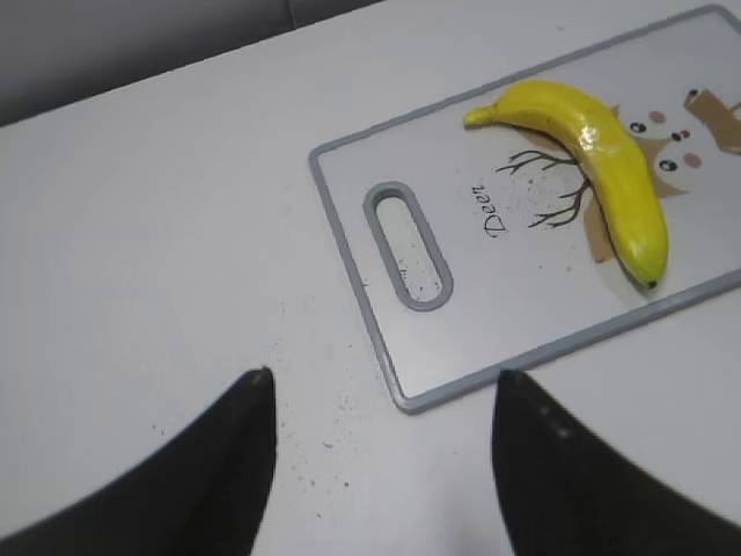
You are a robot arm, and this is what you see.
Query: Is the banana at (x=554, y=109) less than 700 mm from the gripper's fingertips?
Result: yep
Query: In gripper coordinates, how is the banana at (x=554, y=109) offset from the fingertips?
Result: 125 mm to the right, 31 mm up and 320 mm forward
